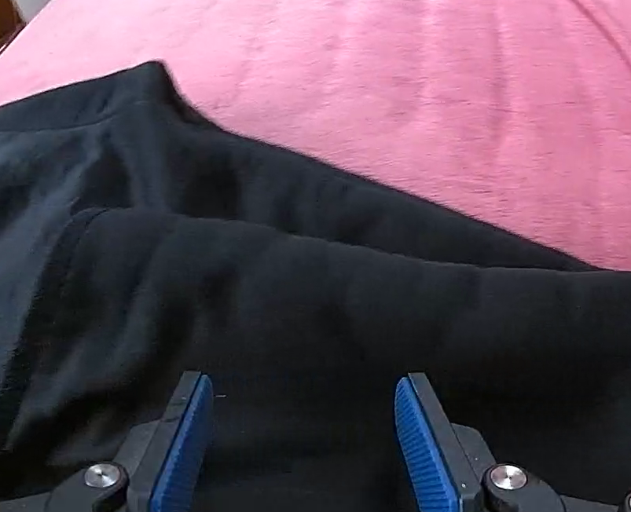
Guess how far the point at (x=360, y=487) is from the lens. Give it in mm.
Close to 120 millimeters.
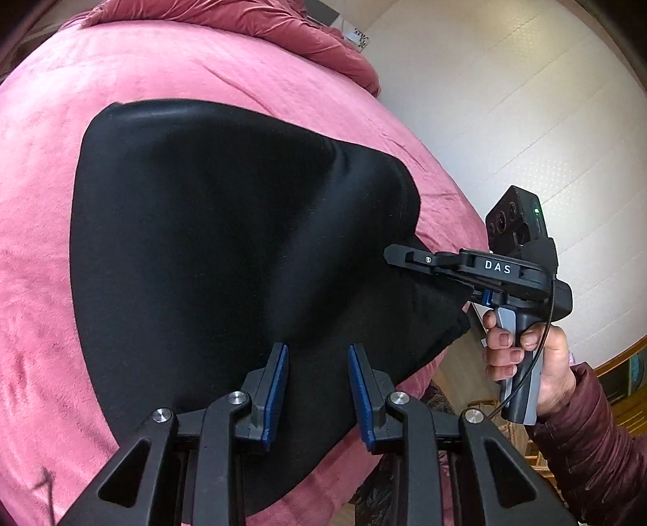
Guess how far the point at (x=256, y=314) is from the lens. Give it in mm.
Close to 122 millimeters.
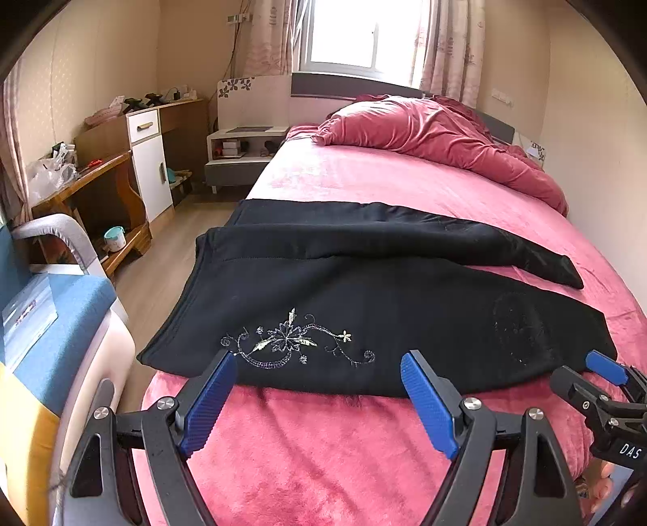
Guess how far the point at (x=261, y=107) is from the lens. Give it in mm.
Close to 1414 millimeters.
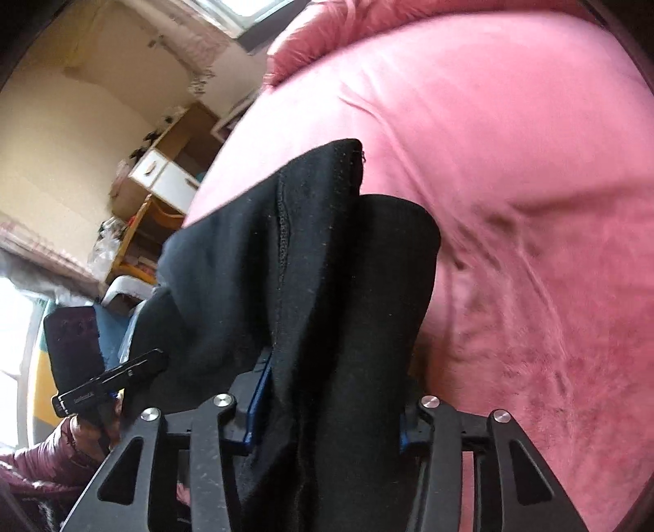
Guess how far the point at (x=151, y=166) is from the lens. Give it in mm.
Close to 1151 millimeters.
